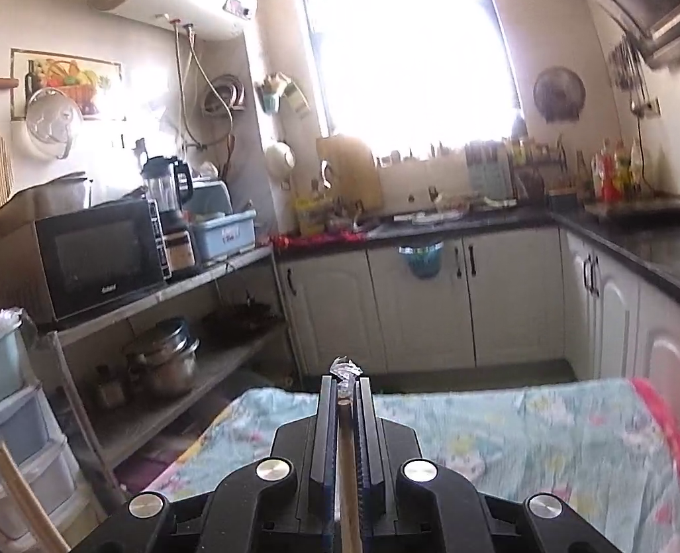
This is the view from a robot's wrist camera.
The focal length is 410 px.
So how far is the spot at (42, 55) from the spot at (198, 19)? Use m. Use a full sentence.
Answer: The actual distance between the spot at (42, 55) and the spot at (198, 19) is close to 0.78 m.
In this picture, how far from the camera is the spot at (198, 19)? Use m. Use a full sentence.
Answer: Measured from the camera, the spot at (198, 19) is 1.56 m away.
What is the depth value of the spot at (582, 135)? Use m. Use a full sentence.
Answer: Seen from the camera, the spot at (582, 135) lies at a depth of 1.73 m.
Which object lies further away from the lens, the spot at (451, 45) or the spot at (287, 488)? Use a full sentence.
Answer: Of the spot at (451, 45) and the spot at (287, 488), the one sitting further away is the spot at (451, 45).
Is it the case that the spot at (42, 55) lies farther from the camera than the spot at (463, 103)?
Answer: no
